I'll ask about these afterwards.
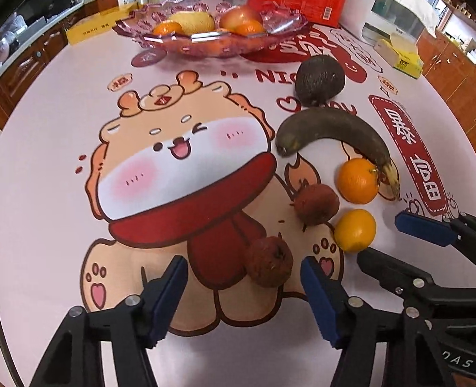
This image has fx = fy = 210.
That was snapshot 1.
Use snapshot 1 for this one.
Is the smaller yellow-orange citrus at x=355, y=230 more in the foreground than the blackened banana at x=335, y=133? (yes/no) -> Yes.
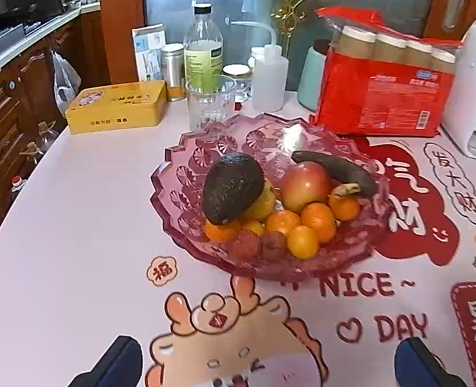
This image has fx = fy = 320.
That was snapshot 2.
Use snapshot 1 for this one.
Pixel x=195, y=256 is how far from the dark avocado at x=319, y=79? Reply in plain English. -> The estimated distance from pixel x=195, y=256 to the dark avocado at x=319, y=79 is 8.1 inches.
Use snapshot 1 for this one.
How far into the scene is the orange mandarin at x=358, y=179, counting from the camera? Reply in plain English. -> The depth of the orange mandarin at x=358, y=179 is 5.8 inches.
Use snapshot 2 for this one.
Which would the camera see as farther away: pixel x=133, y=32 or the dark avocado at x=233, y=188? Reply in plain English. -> As for pixel x=133, y=32 and the dark avocado at x=233, y=188, the farther away is pixel x=133, y=32.
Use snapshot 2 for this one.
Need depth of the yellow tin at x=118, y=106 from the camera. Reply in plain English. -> From where the picture was taken, the yellow tin at x=118, y=106 is about 21.1 inches away.
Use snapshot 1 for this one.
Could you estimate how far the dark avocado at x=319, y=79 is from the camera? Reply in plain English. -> The distance from the camera to the dark avocado at x=319, y=79 comes out to 7.3 inches.
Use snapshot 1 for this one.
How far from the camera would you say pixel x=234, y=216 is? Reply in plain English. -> In camera coordinates, pixel x=234, y=216 has a depth of 6.0 inches.
